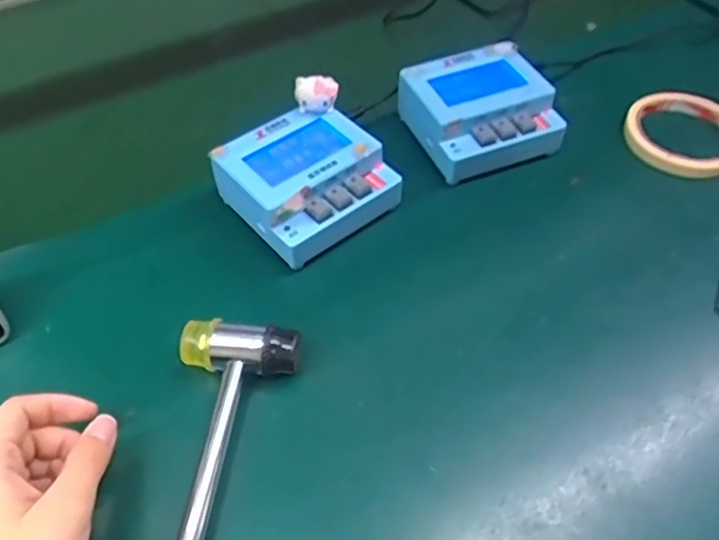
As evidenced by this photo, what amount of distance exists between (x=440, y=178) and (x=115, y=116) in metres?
0.564

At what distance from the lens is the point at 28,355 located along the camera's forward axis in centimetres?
39.7

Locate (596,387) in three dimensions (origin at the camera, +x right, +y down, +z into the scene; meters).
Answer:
(0.208, 0.103, 0.543)

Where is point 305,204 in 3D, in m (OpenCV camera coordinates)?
(-0.037, -0.044, 0.415)

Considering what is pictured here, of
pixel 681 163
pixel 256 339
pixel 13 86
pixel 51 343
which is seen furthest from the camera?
pixel 13 86

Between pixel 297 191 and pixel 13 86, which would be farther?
pixel 13 86

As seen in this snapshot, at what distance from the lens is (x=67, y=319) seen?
407mm

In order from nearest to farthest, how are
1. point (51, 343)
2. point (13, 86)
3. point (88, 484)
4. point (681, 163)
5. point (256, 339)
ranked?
point (88, 484) → point (256, 339) → point (51, 343) → point (681, 163) → point (13, 86)

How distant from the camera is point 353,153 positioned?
0.436 meters

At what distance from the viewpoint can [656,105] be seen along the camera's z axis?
0.529 m

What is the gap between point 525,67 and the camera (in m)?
0.506

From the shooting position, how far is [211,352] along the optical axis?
14.41 inches

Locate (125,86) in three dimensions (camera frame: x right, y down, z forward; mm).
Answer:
(-314, -246, 829)

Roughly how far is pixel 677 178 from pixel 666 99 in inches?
3.21

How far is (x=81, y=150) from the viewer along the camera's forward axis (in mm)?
859

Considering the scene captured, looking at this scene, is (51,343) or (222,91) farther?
(222,91)

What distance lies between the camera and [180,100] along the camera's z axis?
0.852 metres

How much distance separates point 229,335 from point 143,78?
0.584 meters

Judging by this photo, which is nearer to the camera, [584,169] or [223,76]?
[584,169]

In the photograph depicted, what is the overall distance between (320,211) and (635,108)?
0.931 feet

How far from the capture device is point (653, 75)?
67.7 cm

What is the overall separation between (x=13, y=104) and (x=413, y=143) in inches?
22.68

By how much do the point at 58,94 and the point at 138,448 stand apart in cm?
62.1
